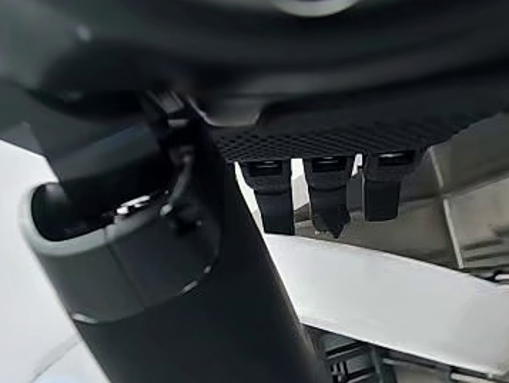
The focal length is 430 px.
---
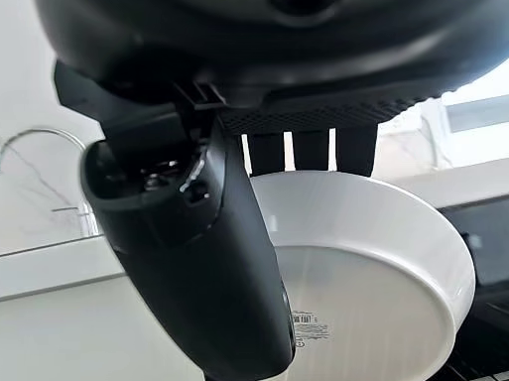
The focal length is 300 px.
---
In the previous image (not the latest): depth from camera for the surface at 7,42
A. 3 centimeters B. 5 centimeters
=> B
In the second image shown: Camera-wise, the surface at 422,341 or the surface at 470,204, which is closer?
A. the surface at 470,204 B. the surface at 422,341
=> B
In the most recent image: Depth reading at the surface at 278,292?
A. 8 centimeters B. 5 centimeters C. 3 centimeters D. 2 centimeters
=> A
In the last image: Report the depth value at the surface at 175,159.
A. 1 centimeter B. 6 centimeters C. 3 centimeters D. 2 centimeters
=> B
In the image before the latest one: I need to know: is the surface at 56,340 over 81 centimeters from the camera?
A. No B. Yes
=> A
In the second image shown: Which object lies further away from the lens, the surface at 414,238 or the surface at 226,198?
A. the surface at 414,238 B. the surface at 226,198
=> A
